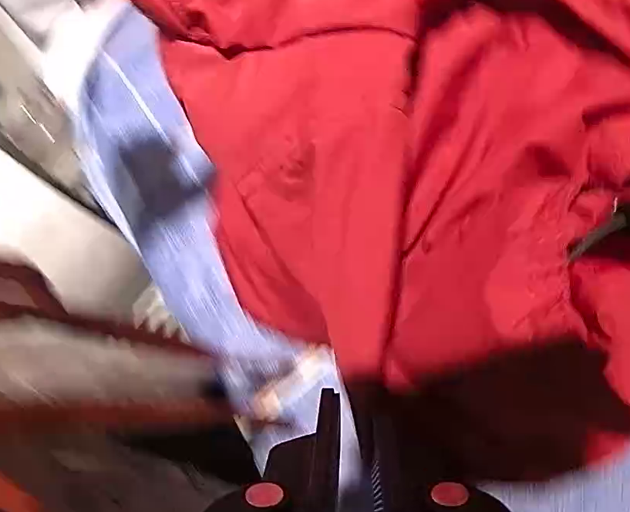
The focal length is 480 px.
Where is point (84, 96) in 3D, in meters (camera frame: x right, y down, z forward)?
(-0.371, -0.257, 0.659)

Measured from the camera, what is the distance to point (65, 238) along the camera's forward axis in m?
0.697

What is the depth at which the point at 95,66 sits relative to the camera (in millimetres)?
683

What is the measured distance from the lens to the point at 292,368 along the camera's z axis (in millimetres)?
380

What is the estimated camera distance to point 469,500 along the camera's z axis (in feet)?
0.240

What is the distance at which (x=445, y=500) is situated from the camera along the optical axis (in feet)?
0.245

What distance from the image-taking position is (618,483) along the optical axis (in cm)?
28.8

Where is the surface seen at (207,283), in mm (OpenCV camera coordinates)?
(-106, 26, 452)

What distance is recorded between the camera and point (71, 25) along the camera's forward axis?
0.700m

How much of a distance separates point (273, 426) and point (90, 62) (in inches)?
25.98

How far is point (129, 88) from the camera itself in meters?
0.622

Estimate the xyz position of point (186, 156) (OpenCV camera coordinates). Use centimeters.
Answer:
(-14.9, -11.6, 52.2)

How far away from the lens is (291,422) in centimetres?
36.6

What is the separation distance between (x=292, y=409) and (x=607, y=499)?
27.3 centimetres

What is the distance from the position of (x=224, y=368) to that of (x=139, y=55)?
50.8 cm
